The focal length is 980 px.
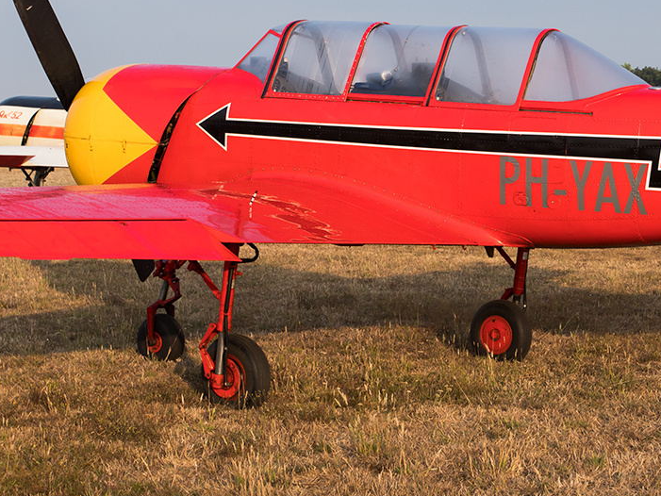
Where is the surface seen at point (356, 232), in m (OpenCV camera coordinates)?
(0.19, -0.11, 6.76)

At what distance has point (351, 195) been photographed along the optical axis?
7082 mm

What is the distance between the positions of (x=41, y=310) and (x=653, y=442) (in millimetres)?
6310

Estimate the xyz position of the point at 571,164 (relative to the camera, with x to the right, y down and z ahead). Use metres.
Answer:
(1.67, -0.58, 6.64)

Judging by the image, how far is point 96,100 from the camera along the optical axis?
322 inches

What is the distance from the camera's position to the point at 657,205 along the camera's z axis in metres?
6.46

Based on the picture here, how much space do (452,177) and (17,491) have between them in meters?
3.54

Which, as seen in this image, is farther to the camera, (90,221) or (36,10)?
(36,10)

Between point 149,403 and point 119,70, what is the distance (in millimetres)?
3156

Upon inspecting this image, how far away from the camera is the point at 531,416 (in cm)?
587

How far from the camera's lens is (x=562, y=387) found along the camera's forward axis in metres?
6.52

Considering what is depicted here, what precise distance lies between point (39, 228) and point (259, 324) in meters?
3.36

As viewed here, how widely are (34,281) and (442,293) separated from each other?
4649 millimetres

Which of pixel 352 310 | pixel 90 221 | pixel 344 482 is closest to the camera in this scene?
pixel 344 482

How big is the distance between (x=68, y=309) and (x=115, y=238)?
403 centimetres

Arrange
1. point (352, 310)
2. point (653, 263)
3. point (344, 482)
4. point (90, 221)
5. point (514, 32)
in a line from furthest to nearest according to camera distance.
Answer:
point (653, 263)
point (352, 310)
point (514, 32)
point (90, 221)
point (344, 482)

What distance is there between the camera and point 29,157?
18.2m

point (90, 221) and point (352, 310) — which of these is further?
point (352, 310)

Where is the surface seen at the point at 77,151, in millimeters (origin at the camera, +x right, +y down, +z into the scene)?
(-2017, -787, 8163)

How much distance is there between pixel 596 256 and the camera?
43.6 feet

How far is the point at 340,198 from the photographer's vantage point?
7036 millimetres

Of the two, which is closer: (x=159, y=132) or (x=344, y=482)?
(x=344, y=482)

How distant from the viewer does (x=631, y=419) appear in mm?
5748
